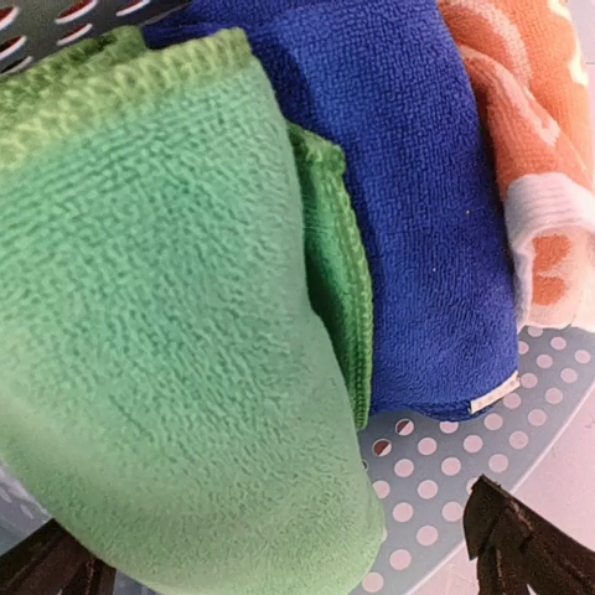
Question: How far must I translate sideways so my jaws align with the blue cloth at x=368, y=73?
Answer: 1.4 centimeters right

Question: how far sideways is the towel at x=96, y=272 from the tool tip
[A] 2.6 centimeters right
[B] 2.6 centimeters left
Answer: B

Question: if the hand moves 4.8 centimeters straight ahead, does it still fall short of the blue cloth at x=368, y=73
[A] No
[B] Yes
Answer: A

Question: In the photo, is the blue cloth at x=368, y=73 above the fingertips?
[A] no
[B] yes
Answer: B

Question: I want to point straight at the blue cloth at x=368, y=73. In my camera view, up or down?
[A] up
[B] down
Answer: A

